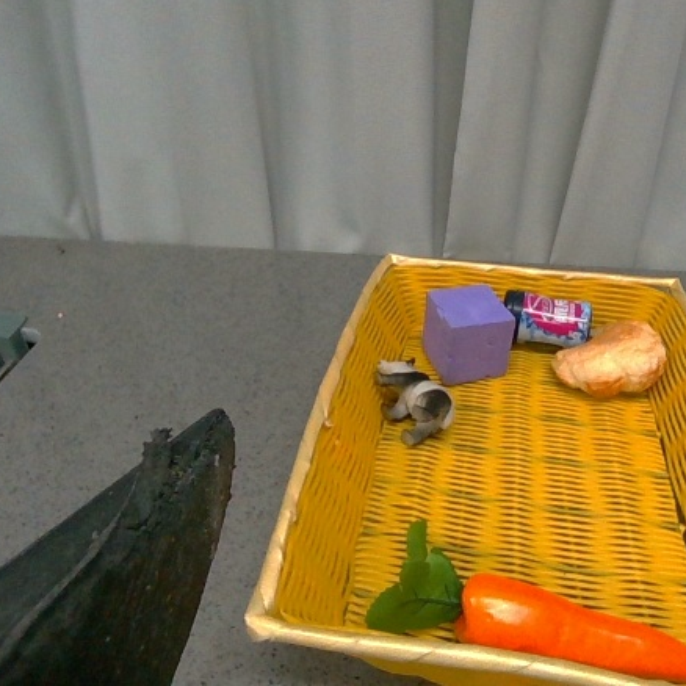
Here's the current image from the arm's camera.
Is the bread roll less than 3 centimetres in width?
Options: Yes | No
No
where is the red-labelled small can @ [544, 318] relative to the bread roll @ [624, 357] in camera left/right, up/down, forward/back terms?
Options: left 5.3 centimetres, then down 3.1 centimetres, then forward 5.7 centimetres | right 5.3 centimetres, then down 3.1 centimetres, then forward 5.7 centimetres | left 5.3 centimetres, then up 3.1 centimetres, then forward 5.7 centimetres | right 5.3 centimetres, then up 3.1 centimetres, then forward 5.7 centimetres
left 5.3 centimetres, then up 3.1 centimetres, then forward 5.7 centimetres
